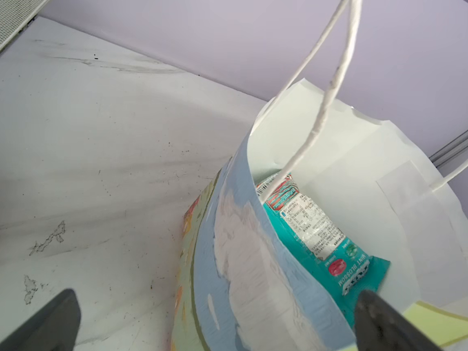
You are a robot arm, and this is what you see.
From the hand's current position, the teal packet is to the right.
